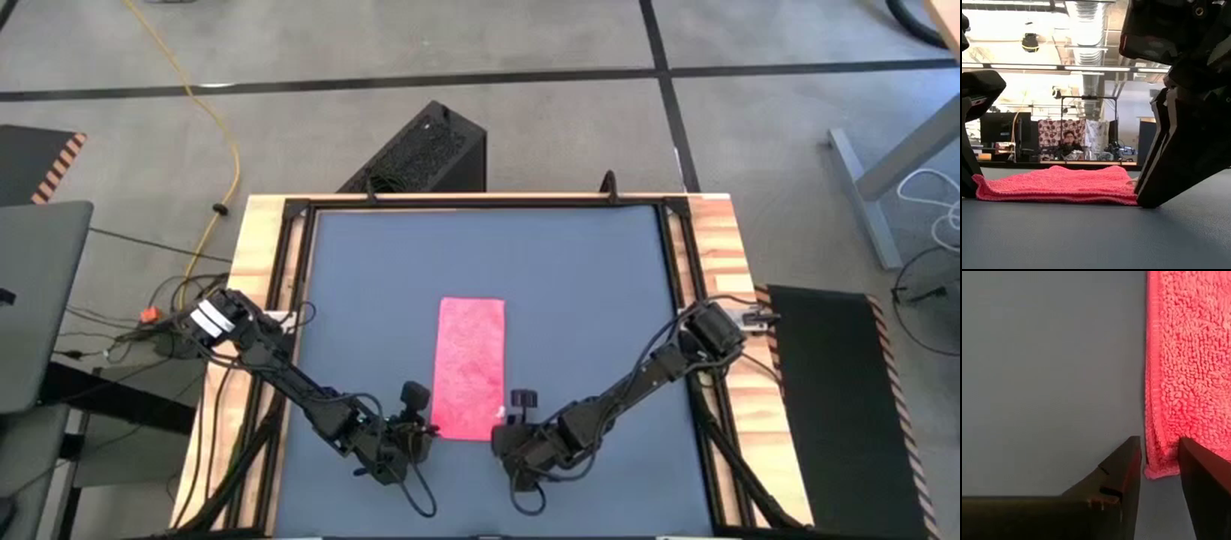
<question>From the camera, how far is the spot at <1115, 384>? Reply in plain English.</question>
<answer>The spot at <1115, 384> has a depth from the camera of 12.0 cm.</answer>
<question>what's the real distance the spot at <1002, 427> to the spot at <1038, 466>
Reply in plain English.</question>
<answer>The estimated distance from the spot at <1038, 466> to the spot at <1002, 427> is 2.3 cm.</answer>
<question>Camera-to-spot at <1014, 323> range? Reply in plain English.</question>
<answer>Along the camera's viewing axis, the spot at <1014, 323> is 12.8 cm out.</answer>
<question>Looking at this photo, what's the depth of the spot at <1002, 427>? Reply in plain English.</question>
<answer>The z-distance from the camera to the spot at <1002, 427> is 11.4 cm.</answer>
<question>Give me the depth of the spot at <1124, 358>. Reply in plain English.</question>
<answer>The z-distance from the camera to the spot at <1124, 358> is 12.3 cm.</answer>
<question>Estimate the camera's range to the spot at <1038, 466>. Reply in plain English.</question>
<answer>The distance from the camera to the spot at <1038, 466> is 10.9 cm.</answer>
